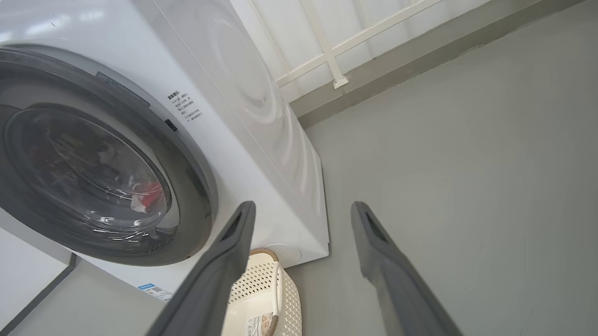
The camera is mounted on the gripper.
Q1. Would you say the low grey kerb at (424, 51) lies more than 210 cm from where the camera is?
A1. No.

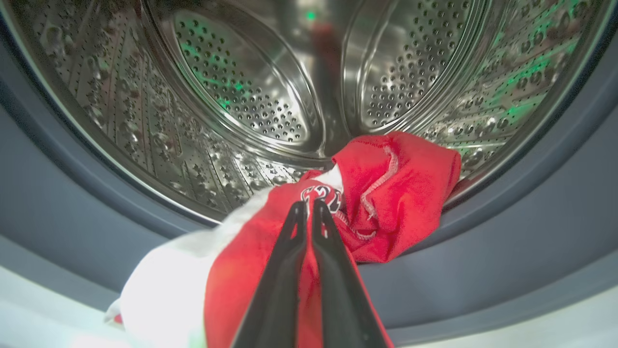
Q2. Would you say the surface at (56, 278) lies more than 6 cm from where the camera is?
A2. Yes.

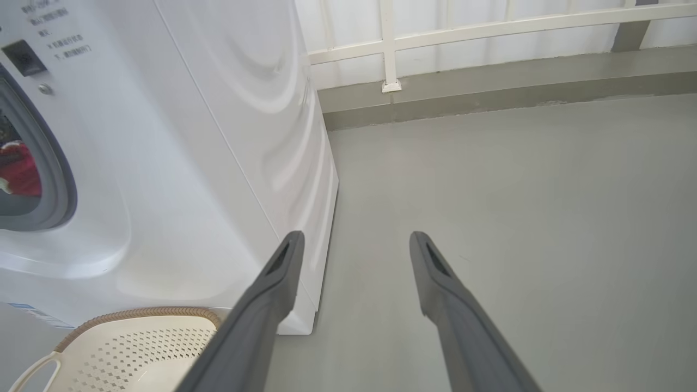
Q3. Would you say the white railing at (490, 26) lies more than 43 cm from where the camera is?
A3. Yes.

